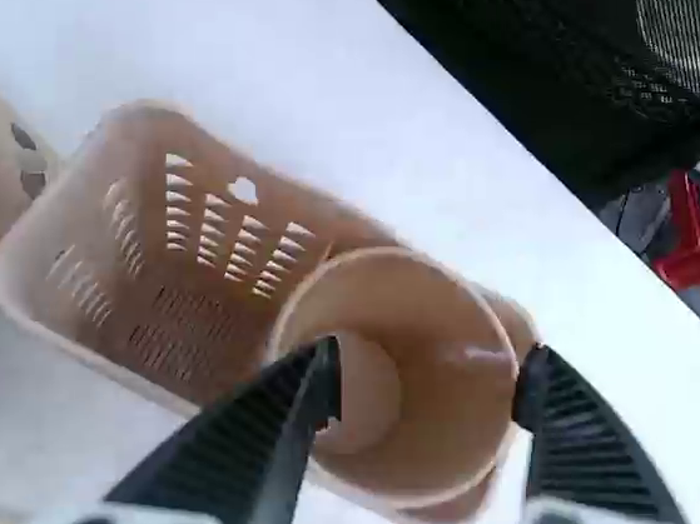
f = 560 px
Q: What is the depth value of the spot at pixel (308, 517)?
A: roughly 29.4 centimeters
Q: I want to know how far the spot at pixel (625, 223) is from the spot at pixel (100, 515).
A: roughly 137.5 centimeters
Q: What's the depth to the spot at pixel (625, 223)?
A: roughly 127.5 centimeters
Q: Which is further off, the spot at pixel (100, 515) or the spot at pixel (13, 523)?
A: the spot at pixel (13, 523)
